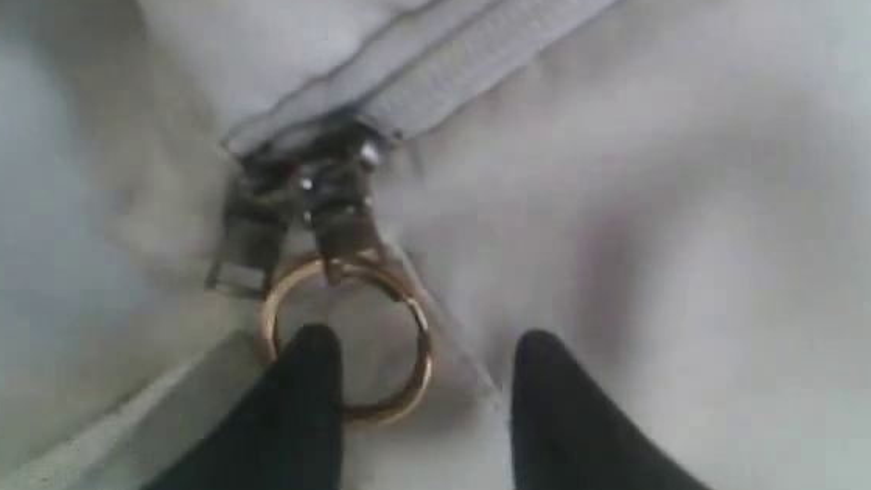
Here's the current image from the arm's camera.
In the gripper's camera frame: up or down to point at the dark metal zipper pulls at x=296, y=206?
up

The dark metal zipper pulls at x=296, y=206 — how far ahead of the fingertips along the approach axis? A rough figure will do.
approx. 24mm

Left or right: where is the dark metal zipper pulls at x=296, y=206 relative to the jaws?
left

